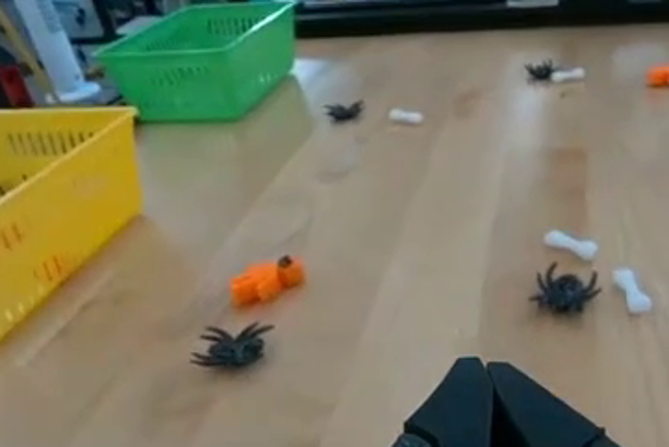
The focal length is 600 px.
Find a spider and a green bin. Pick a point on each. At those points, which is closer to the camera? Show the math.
Spider: pixel (564, 293), depth ~ 24.7 cm
Green bin: pixel (202, 63), depth ~ 42.4 cm
Depths: 24.7 < 42.4
Closer: spider
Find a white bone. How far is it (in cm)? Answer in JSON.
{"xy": [556, 240], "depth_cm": 28.1}
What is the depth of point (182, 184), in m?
0.377
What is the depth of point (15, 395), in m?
0.235
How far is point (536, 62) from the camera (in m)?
0.503
